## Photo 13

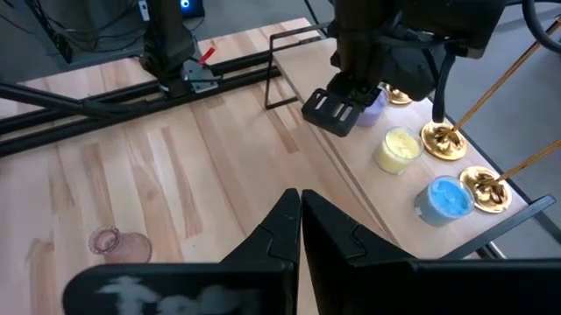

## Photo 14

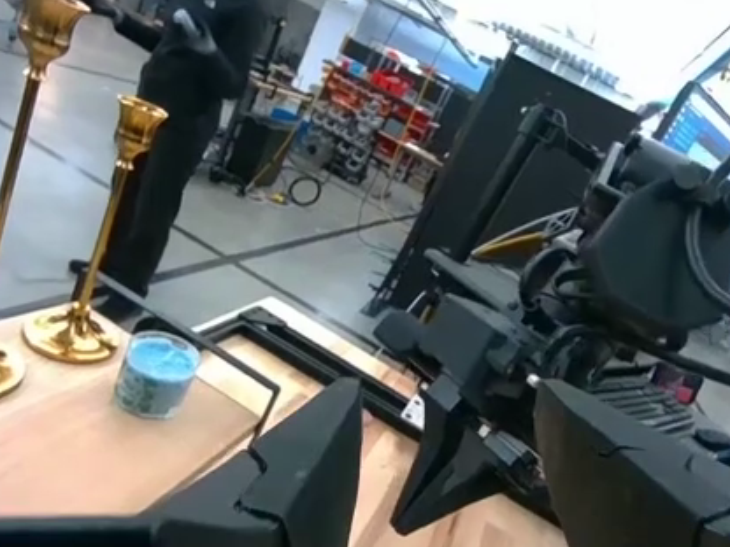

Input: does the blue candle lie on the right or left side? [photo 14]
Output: left
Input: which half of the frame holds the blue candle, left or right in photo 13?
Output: right
